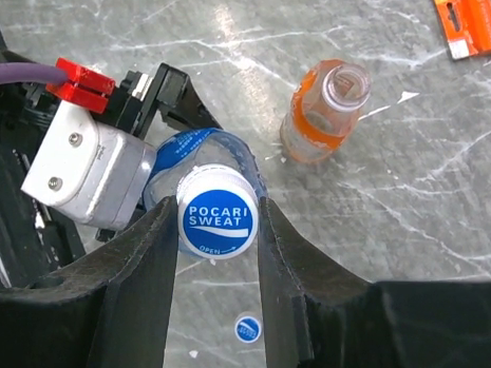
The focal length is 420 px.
<question>Is a leftward move in the image the correct choice for getting from the blue-labelled bottle at (206, 167) to the orange bottle at (331, 96)?
1) no
2) yes</question>
<answer>1)</answer>
<question>Someone ordered these by distance from the lens, farthest first: the blue-labelled bottle at (206, 167), then the orange bottle at (331, 96). Is that wrong or correct?
1) correct
2) wrong</question>
<answer>2)</answer>
<question>Which of the blue-and-white cap at (218, 216) or the orange bottle at (331, 96) has the larger y coordinate if y increases downward in the image?
1) the orange bottle
2) the blue-and-white cap</question>
<answer>2)</answer>
<question>Would moving the orange bottle at (331, 96) a bit to the right, as the camera sees it, bring it sideways closer to the blue-and-white cap at (218, 216)?
1) yes
2) no</question>
<answer>2)</answer>
<question>Scanning this photo from top to bottom, which do you reach first, the blue-labelled bottle at (206, 167) or the orange bottle at (331, 96)?
1) the orange bottle
2) the blue-labelled bottle</question>
<answer>1)</answer>
